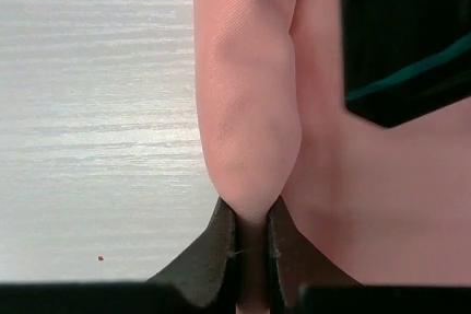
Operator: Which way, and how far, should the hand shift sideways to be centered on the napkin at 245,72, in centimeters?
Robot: Left by 0.2 centimeters.
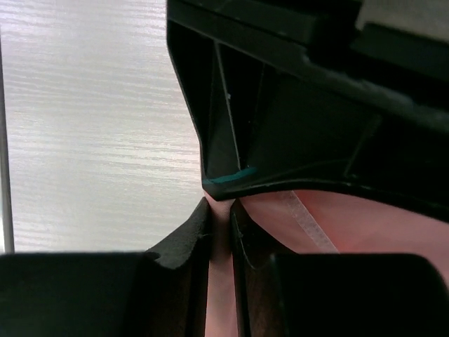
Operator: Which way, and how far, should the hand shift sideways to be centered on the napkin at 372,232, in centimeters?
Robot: Right by 8.5 centimeters.
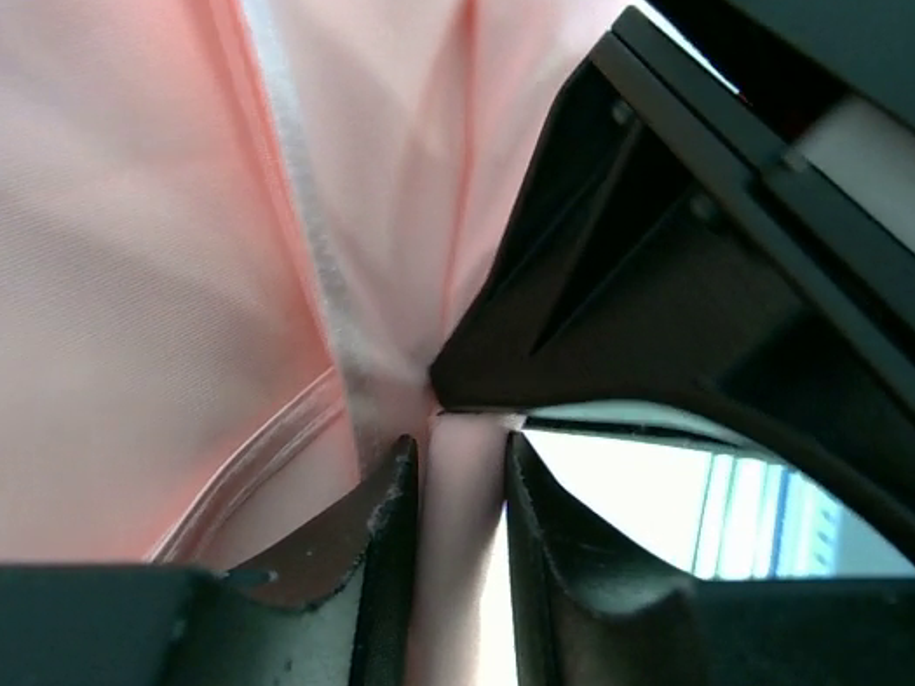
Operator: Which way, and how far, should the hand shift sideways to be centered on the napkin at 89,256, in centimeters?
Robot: Left by 6.1 centimeters.
